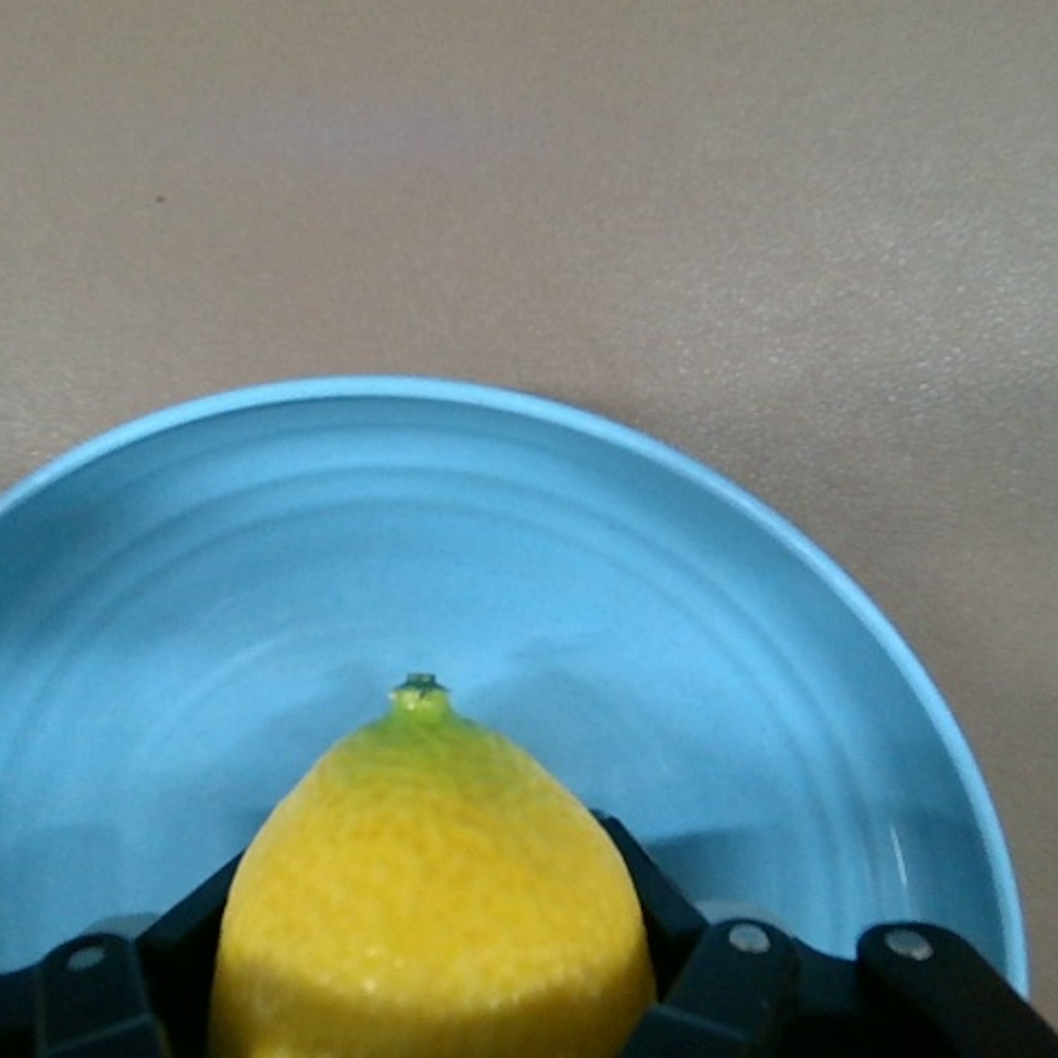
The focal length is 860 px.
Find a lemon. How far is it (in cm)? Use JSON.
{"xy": [433, 903], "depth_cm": 9.9}
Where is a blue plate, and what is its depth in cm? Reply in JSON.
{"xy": [67, 724], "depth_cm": 15.3}
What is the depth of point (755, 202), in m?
0.148
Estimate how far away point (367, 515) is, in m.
0.146
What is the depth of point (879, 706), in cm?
13.8
